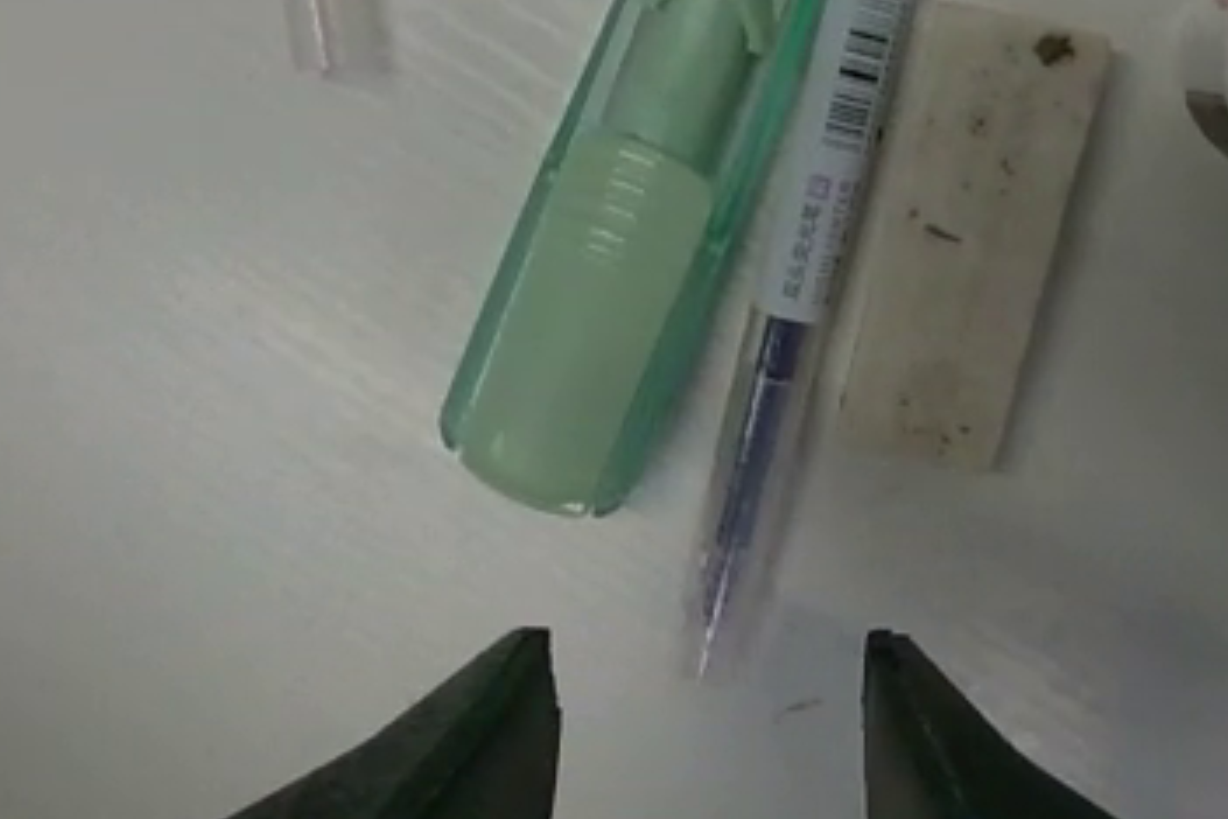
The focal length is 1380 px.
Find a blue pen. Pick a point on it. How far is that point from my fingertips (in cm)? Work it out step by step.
Where the fingertips would meet: at (704, 667), depth ≈ 14.9 cm
Blue pen: at (816, 183), depth ≈ 16.9 cm
Forward = object depth − fingertip depth = 16.9 − 14.9 = 2.0 cm
Right of the fingertips ≈ 1.3 cm
Down from the fingertips ≈ -5.7 cm
Distance = √(forward² + right² + down²) = √(2.0² + 1.3² + (-5.7)²) = 6.2 cm
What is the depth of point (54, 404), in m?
0.197
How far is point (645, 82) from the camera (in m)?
0.163
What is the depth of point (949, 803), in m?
0.096
